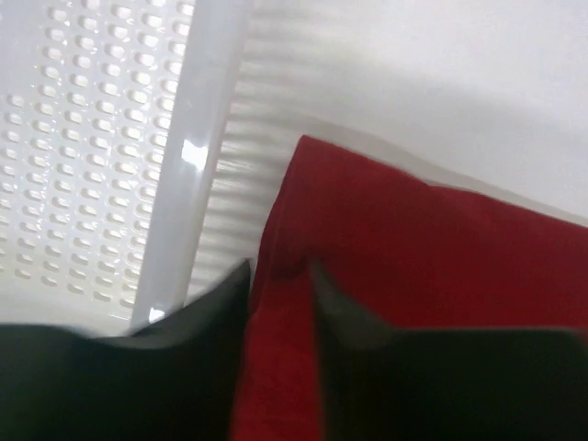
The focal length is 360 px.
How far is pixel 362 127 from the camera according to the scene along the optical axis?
0.637ft

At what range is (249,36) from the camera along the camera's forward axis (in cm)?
18.6

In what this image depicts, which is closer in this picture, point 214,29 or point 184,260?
point 214,29

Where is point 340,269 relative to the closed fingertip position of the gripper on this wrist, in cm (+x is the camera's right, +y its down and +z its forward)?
(3.1, 0.8, 4.4)

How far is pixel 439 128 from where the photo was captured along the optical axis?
0.194m

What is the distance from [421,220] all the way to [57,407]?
7.49 inches

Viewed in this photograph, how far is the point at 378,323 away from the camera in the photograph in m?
0.083

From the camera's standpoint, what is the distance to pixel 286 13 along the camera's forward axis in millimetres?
184

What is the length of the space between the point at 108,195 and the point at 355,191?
13.7 cm

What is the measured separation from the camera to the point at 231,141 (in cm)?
19.6

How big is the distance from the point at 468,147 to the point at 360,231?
0.245 feet

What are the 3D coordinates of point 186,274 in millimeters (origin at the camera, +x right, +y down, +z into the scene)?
(-63, 29, 211)

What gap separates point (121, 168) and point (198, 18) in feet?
0.292

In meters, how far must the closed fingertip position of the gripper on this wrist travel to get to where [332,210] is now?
0.057

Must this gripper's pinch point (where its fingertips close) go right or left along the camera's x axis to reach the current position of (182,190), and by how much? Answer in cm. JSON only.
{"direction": "left", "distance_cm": 5.6}

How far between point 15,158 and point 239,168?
124mm

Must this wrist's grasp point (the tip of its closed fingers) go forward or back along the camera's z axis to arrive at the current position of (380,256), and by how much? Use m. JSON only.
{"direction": "forward", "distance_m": 0.048}

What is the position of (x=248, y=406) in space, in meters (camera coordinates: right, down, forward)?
(-0.027, 0.106, 0.209)

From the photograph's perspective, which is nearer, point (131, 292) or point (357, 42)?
point (357, 42)

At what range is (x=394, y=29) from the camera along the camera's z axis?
18.5 cm

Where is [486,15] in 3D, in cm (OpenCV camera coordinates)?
(9.8, -10.7, 18.3)

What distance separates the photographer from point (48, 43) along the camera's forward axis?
18.6 cm

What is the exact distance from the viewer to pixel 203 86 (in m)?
0.190

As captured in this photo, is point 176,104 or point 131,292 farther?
point 131,292

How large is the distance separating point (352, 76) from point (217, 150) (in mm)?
82
